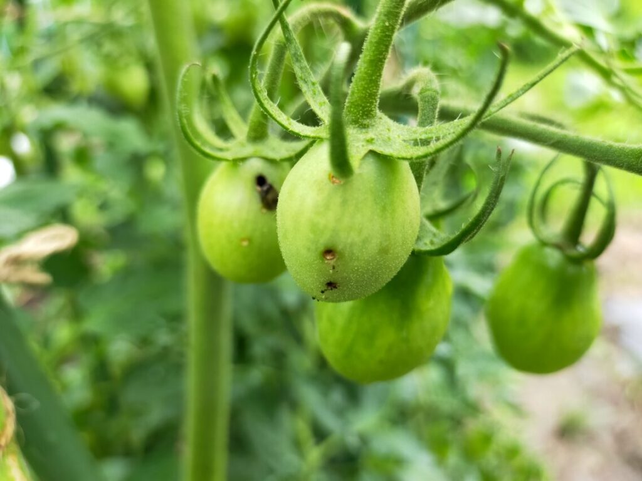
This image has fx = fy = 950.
Operator: Depth estimate for the green sepal @ [338, 116], please. Use meters. Use a full sentence.
Robot: Measured from the camera, the green sepal @ [338, 116] is 0.156 m away.
Operator: How far away from the viewer does the tomato calyx @ [574, 215] sit (meters)? Use a full sentence.
Robot: From the viewpoint of this photo, the tomato calyx @ [574, 215] is 0.258 m away.
Operator: Give me the direct distance from the curled sepal @ [492, 109] to the green sepal @ [338, 116]. Use meters. Use a full sentence.
Robot: distance from the curled sepal @ [492, 109] to the green sepal @ [338, 116] is roughly 0.031 m
Operator: Quick one: how much further out is the hairy stem @ [271, 89] than the curled sepal @ [492, 109] (meters)? Use a full sentence.
Robot: Measured from the camera, the hairy stem @ [271, 89] sits behind the curled sepal @ [492, 109] by 0.034 m.
Operator: how about point [504, 325], is it farther than 0.6 m from the camera
Return a boolean.
Robot: False
